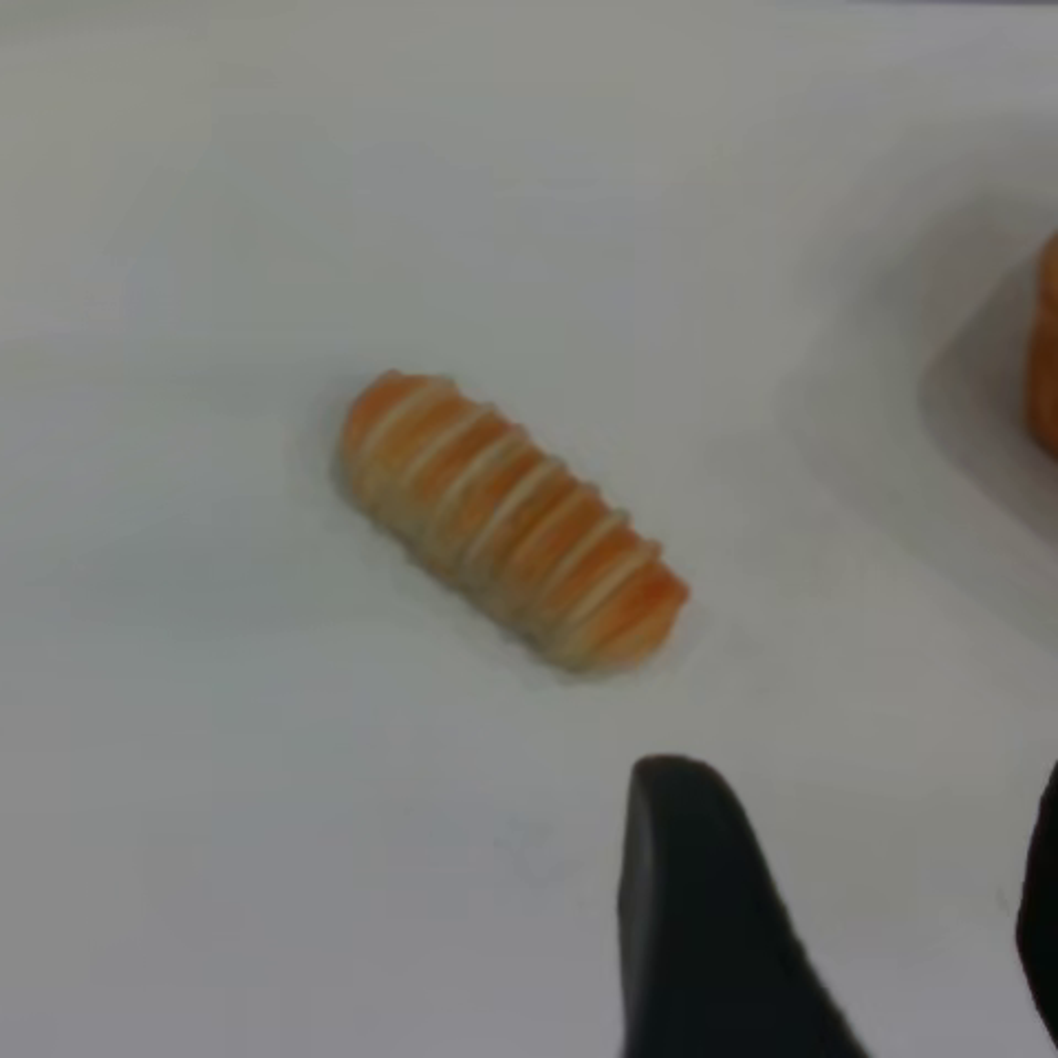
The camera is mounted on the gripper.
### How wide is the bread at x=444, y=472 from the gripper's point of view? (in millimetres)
~61mm

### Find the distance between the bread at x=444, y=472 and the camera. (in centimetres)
~49.8cm

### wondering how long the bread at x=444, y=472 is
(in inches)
~5.7in

